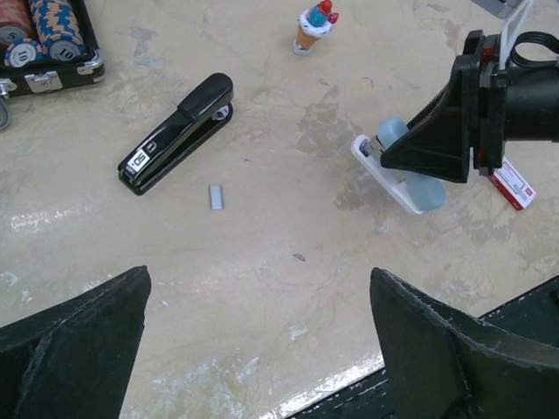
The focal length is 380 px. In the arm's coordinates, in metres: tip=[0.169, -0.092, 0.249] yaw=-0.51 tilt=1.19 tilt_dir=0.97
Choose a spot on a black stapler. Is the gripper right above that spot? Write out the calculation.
Black stapler: pixel (203, 113)
Spot straight below the gripper: (211, 316)
Offset right in the image ~ -0.025 m
Offset up in the image ~ 0.192 m
Image right, in the arm's axes = (cos(yaw), sin(yaw)) = (cos(-0.51), sin(-0.51)) = (0.873, -0.488)
Image up, in the arm's axes = (-sin(yaw), cos(yaw)) = (0.488, 0.873)
Move = offset right * image right + offset up * image up = -0.025 * (0.873, -0.488) + 0.192 * (0.488, 0.873) = (0.072, 0.180) m
New position = tip + move = (0.169, -0.092) + (0.072, 0.180) = (0.241, 0.088) m
Length of the move = sqrt(0.072**2 + 0.180**2) = 0.194 m
Lined up (within 0.02 m)? 0.194 >= 0.02, so no
